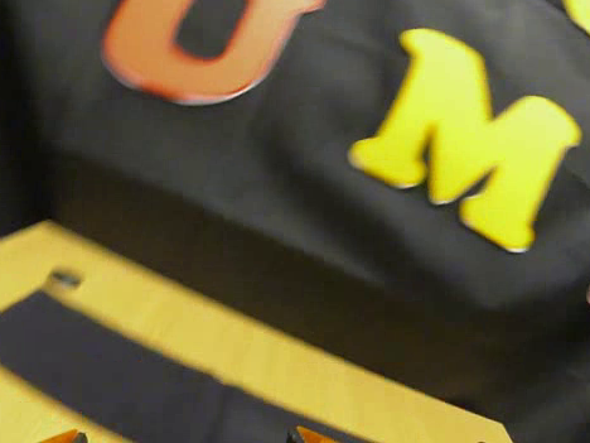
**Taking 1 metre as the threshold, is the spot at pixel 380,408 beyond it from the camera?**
no

